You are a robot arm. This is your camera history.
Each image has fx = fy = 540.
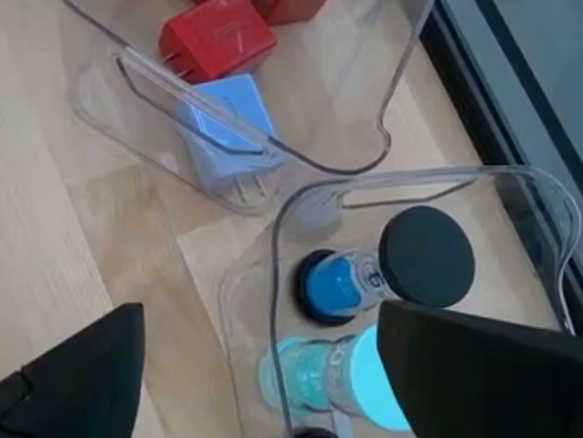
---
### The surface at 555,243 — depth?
The camera is 407 millimeters from the surface at 555,243.

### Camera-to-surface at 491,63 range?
About 1753 millimeters from the camera.

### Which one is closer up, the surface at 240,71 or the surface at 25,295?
The surface at 25,295 is closest.

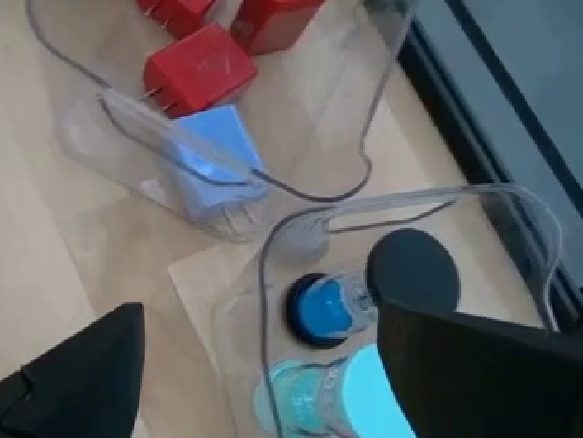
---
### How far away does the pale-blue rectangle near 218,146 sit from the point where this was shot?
I'd say 312 millimeters.

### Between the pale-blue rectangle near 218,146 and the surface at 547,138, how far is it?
They're about 1730 millimeters apart.

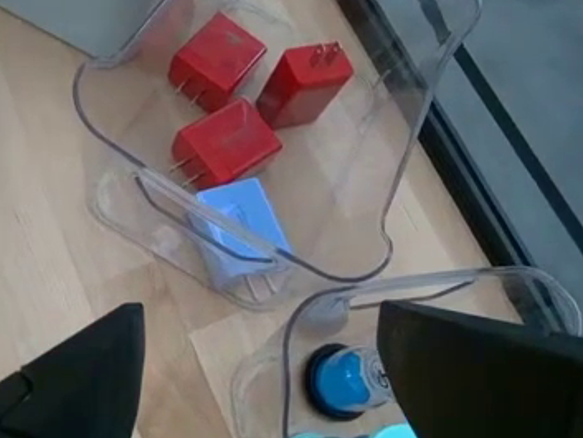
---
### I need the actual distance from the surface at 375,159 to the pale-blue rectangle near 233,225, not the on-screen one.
Looks like 210 millimeters.

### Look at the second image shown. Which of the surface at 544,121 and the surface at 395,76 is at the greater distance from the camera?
The farther one is the surface at 544,121.

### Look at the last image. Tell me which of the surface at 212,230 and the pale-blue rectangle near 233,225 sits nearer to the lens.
The nearer one is the pale-blue rectangle near 233,225.

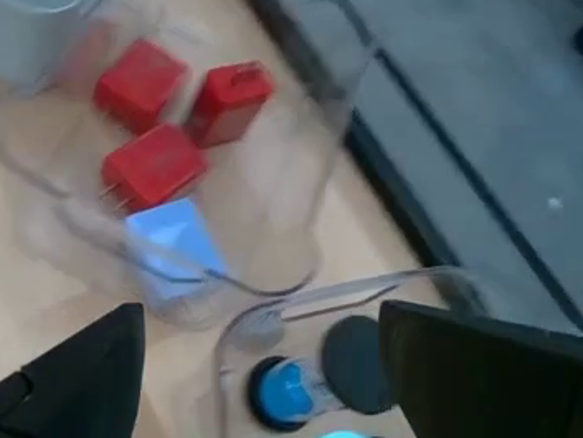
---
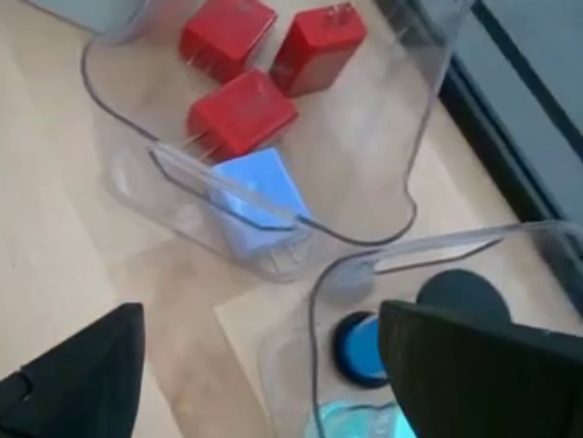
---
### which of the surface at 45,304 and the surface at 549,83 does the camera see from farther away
The surface at 549,83 is the farther one.

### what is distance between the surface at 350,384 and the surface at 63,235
Estimated: 192 millimeters.

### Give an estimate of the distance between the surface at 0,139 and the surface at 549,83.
~1854 millimeters

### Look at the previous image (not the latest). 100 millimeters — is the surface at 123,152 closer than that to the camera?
no

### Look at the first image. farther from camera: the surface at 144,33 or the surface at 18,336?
The farther one is the surface at 144,33.

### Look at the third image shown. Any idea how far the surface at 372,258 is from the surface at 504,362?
Best guess: 314 millimeters.

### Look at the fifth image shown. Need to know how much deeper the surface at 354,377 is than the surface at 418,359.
Roughly 226 millimeters.

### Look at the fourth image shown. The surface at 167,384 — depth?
Approximately 310 millimeters.

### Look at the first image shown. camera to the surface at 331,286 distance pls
Around 305 millimeters.

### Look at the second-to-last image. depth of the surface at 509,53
2347 millimeters, roughly.

